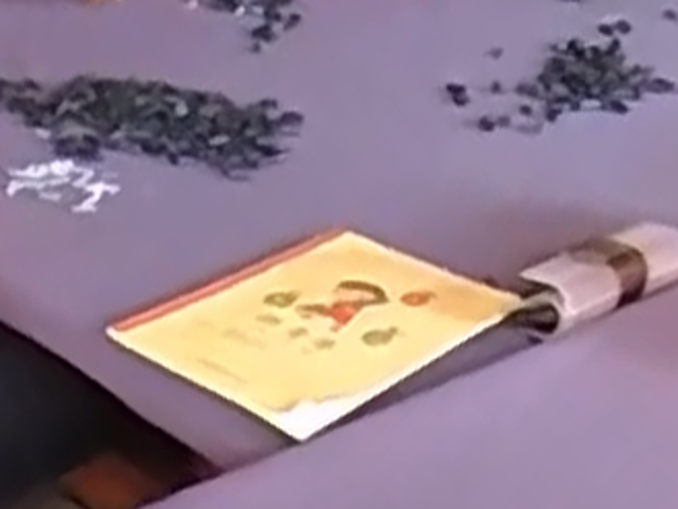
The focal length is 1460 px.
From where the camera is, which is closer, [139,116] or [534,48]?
[139,116]

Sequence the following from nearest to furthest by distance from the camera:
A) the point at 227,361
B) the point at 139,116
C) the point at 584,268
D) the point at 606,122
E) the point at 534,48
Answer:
the point at 227,361 < the point at 584,268 < the point at 139,116 < the point at 606,122 < the point at 534,48

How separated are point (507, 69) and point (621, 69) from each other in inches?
4.94

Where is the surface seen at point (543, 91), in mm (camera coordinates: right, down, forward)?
(186, -148, 1348)

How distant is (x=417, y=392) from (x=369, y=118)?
0.483 meters

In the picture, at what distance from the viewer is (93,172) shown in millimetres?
1078

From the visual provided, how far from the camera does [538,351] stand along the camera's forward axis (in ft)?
2.740

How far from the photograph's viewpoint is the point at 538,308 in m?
0.877

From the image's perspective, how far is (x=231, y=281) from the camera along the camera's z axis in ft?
3.012

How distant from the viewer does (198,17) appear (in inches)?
57.41

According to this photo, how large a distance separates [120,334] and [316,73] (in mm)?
549

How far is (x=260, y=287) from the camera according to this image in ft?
2.984

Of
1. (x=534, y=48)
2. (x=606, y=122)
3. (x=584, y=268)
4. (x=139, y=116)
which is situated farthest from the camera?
(x=534, y=48)

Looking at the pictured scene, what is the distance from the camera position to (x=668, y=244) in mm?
965

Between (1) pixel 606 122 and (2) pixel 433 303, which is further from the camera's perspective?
(1) pixel 606 122

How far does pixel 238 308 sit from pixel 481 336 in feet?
0.481

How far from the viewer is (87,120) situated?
1170 millimetres

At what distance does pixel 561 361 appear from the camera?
828 millimetres

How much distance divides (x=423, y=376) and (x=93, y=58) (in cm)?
68.5

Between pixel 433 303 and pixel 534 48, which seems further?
pixel 534 48

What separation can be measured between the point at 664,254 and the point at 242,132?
36.4 centimetres

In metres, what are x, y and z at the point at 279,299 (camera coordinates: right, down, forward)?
(-0.036, 0.028, 0.889)

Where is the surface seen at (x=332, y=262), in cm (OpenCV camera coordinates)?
(-0.4, 0.6, 94.9)
